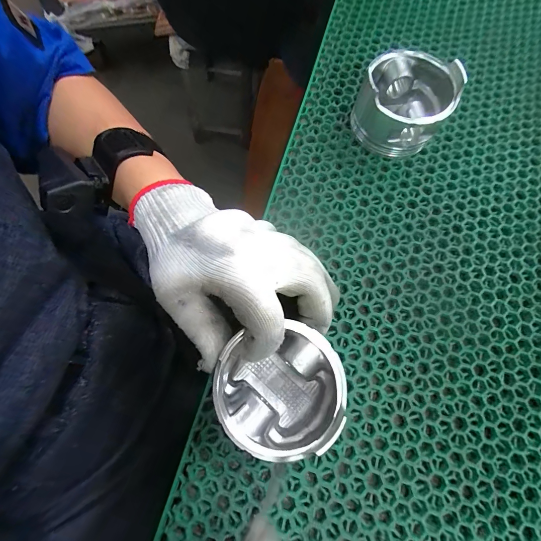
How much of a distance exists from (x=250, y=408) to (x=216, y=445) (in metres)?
0.056

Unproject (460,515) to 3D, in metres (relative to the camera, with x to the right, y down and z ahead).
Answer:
(0.126, 0.163, 0.196)

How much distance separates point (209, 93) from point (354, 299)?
36.87 inches

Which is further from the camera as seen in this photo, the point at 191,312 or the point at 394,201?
the point at 394,201

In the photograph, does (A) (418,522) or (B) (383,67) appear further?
(B) (383,67)

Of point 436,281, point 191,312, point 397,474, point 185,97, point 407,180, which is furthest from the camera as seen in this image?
point 185,97

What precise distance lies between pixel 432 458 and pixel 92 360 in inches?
11.73

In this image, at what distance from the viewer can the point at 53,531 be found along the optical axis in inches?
11.90

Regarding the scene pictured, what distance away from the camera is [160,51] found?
2.883 ft

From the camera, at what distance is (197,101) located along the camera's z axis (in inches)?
37.22

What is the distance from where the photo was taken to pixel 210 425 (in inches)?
8.18

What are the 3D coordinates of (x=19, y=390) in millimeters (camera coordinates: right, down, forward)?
(-178, 85, 210)

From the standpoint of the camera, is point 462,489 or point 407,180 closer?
point 462,489

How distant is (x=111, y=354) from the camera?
0.302 metres

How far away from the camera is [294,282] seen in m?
0.181

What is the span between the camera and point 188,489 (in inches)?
7.78

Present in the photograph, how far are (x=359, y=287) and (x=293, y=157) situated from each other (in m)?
0.134

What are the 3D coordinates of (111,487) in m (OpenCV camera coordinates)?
(-0.186, 0.256, 0.348)

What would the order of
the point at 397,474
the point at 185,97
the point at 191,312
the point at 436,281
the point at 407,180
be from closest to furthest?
1. the point at 191,312
2. the point at 397,474
3. the point at 436,281
4. the point at 407,180
5. the point at 185,97

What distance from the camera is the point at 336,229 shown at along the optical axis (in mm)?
255

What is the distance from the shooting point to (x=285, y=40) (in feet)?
2.039

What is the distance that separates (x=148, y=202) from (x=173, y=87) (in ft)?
3.071

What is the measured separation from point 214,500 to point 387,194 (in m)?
0.271
